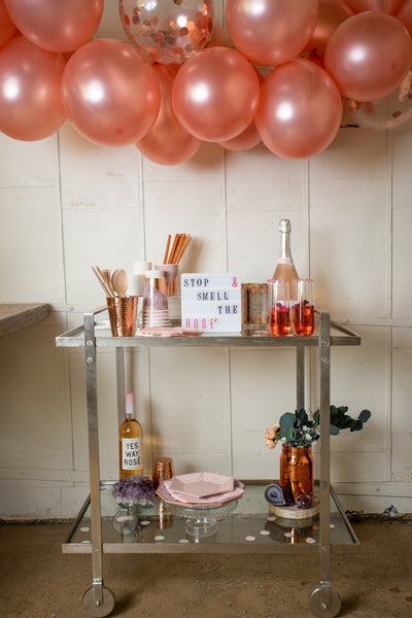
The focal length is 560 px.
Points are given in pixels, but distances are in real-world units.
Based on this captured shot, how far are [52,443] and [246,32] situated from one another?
147cm

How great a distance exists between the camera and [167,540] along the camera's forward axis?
4.90 feet

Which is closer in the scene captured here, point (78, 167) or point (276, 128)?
point (276, 128)

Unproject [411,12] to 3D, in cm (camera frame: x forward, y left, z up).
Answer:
(148, -55, 79)

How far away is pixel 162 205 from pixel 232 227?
0.82 feet

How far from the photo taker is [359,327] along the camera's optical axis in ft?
6.27

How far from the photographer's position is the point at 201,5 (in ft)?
4.71

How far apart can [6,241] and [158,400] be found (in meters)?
0.77

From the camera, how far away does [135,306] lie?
58.9 inches

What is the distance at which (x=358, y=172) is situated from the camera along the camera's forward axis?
73.5 inches

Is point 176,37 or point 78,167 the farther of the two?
point 78,167

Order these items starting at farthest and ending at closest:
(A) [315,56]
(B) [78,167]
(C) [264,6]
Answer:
(B) [78,167] → (A) [315,56] → (C) [264,6]

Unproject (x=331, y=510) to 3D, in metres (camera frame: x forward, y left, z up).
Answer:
(1.67, -0.38, -0.61)

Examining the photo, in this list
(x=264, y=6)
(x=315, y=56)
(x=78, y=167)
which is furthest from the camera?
(x=78, y=167)

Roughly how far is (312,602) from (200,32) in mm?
1531

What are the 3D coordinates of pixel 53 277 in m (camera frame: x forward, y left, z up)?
(1.94, 0.53, 0.11)

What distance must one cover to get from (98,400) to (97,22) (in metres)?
1.20

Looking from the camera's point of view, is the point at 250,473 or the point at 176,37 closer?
the point at 176,37

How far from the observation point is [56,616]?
1.46 m

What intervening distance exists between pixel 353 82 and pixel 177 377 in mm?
1086

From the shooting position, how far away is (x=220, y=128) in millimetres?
1440

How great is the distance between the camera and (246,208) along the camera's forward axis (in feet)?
6.18

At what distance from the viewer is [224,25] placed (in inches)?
72.1
